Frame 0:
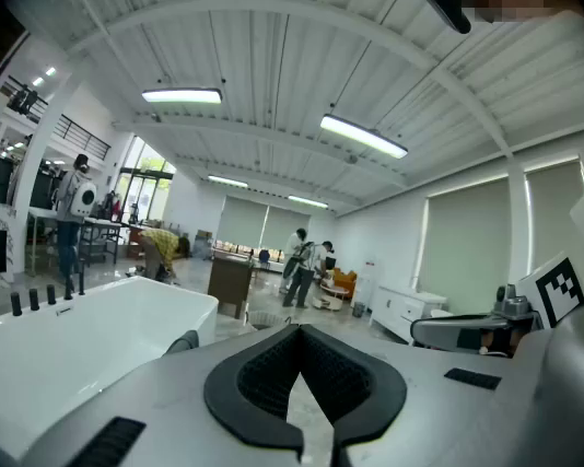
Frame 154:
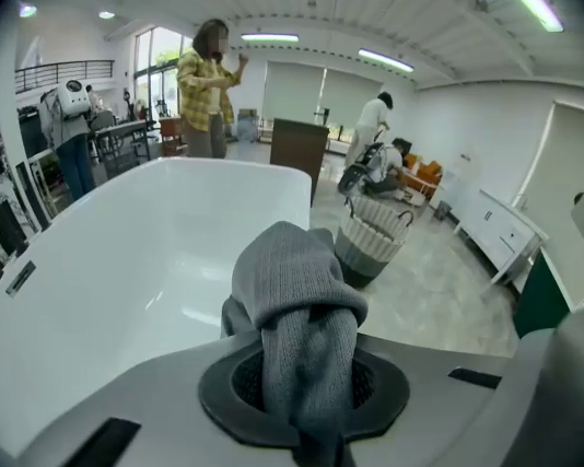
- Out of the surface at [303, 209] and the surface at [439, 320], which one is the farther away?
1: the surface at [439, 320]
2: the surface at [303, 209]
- 1
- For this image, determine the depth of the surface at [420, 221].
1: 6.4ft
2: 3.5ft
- 1
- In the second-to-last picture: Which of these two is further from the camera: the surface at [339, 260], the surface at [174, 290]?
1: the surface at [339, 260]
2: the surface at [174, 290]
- 1
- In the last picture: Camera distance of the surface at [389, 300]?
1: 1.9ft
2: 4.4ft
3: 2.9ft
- 3
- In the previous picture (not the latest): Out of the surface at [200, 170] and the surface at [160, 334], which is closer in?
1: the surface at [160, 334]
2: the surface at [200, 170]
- 1
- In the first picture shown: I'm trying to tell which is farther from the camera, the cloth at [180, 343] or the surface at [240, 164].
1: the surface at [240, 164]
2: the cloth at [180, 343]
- 1
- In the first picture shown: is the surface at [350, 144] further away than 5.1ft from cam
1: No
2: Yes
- 2
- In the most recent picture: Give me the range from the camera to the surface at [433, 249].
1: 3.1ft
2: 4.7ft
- 2
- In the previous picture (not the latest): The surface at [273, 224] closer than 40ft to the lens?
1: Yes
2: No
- 1
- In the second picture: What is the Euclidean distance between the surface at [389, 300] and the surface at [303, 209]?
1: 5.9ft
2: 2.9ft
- 2
